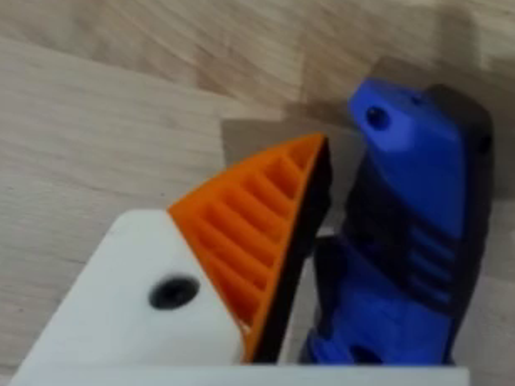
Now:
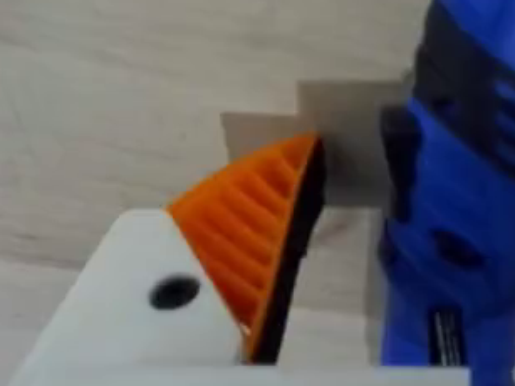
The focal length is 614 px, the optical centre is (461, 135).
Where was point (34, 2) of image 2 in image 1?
[4, 128]
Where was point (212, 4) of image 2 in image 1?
[172, 139]
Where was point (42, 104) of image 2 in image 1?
out of view
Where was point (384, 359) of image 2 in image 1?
out of view
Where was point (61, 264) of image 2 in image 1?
out of view
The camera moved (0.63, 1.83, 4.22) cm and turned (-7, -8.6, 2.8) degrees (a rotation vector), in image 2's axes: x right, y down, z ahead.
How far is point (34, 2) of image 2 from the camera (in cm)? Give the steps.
In image 1: (4, 128)
Lens distortion: small
Without the rotation = (4, 128) rotated by (7, 8.6, -2.8) degrees = (130, 75)
Shift in x = 130 - 34 = 96 px
Pixels from centre = 130 - 461 = -331 px
Depth = (focal length * move right - pixels from centre * move ahead) / shift = (614 * 0.63 - (-331) * 4.22) / 96 = (386.82 - (-1396.82)) / 96 = 1783.64 / 96 = 18.6 cm
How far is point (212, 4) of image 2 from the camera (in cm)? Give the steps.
In image 1: (172, 139)
Lens distortion: small
Without the rotation = (172, 139) rotated by (7, 8.6, -2.8) degrees = (276, 77)
Shift in y = 77 - 4 = 73 px
Pixels from centre = 77 - 135 = -58 px
Depth = (focal length * move down - pixels from centre * move ahead) / shift = (614 * 1.83 - (-58) * 4.22) / 73 = (1123.62 - (-244.76)) / 73 = 1368.38 / 73 = 18.7 cm
